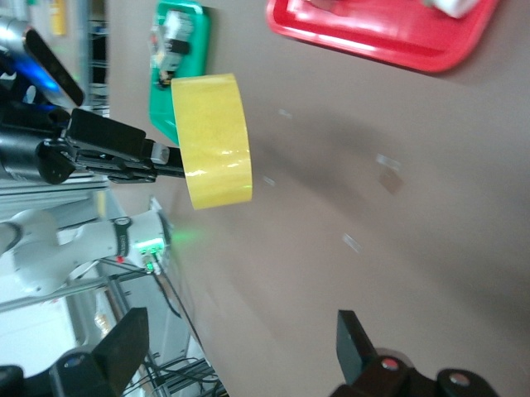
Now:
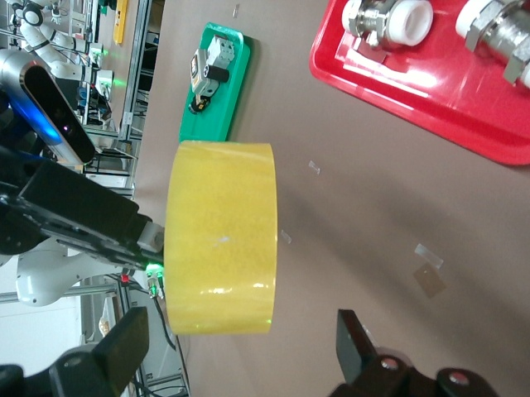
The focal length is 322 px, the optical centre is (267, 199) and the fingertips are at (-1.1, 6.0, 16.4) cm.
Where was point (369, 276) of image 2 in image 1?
[344, 193]
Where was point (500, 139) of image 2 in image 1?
[423, 53]
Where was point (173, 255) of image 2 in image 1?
[186, 155]
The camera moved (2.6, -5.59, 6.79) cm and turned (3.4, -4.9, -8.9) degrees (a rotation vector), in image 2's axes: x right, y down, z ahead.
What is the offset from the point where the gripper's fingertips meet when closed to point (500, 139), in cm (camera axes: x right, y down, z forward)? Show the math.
In image 1: (423, 53)
Lens distortion: small
With the camera's turn undone = (423, 53) rotated by (-3.4, 4.9, 8.9) degrees = (475, 97)
Shift in y = 97 - 139 = -42 px
Pixels from centre = 97 - 199 = -102 px
Depth = (focal length × move down - pixels from centre × move ahead) / shift = (322 × (-5.59) - (-102) × 6.79) / (-42) = (-1799.98 - (-692.58)) / (-42) = -1107.4 / (-42) = 26.4 cm
Right of the camera ≈ 19.4 cm
Down from the camera ≈ -5.0 cm
Offset = (right, down, depth) - fingertips = (19.4, -5.0, 26.4) - (-1.1, 6.0, 16.4) = (20.5, -11.0, 10.0) cm
Between the fingers? no
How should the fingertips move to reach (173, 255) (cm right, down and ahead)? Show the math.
In image 1: (186, 155)
Lens distortion: small
With the camera's turn undone = (186, 155) rotated by (-3.4, 4.9, 8.9) degrees = (221, 165)
Shift in y = 165 - 255 = -90 px
Pixels from centre = 165 - 199 = -34 px
Depth = (focal length × move down - pixels from centre × move ahead) / shift = (322 × (-5.59) - (-34) × 6.79) / (-90) = (-1799.98 - (-230.86)) / (-90) = -1569.12 / (-90) = 17.4 cm
Right of the camera = (x - centre x) × depth / focal length = (173 - 267) × 17.4 / 322 = -5.1 cm
Down from the camera = (y - centre y) × depth / focal length = (255 - 199) × 17.4 / 322 = 3.0 cm
Offset = (right, down, depth) - fingertips = (-5.1, 3.0, 17.4) - (-1.1, 6.0, 16.4) = (-4.0, -3.0, 1.0) cm
Between the fingers? no
